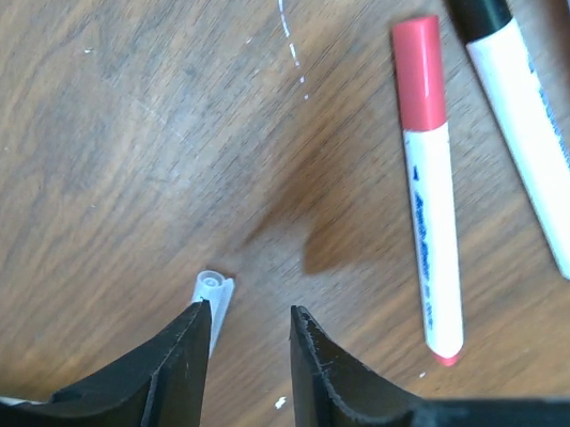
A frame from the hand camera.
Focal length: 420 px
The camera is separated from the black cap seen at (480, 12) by 107 mm.
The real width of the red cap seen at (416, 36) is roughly 12 mm.
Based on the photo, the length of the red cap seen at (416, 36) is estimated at 30 mm.
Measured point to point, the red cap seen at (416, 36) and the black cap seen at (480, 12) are 16 mm apart.
